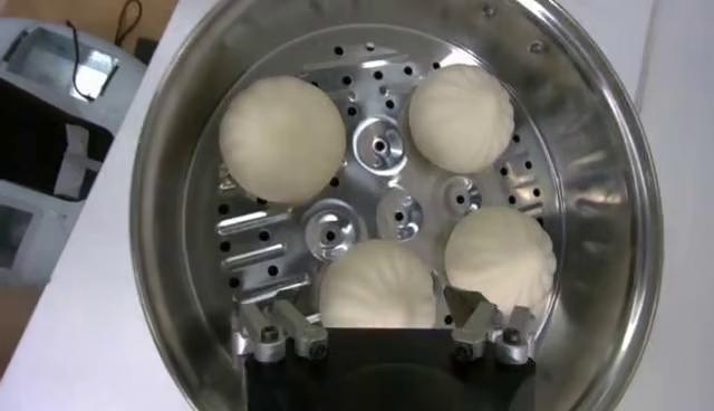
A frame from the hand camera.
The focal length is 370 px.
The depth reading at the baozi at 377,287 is 9.4 inches.
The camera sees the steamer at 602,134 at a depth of 9.7 inches.
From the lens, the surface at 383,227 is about 10.0 inches away.
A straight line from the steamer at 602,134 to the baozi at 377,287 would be 7.2 inches long.
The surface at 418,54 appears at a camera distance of 10.9 inches.
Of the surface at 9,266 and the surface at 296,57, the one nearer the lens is the surface at 296,57.
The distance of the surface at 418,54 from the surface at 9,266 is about 36.4 inches.
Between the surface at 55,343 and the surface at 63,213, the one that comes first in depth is the surface at 55,343.
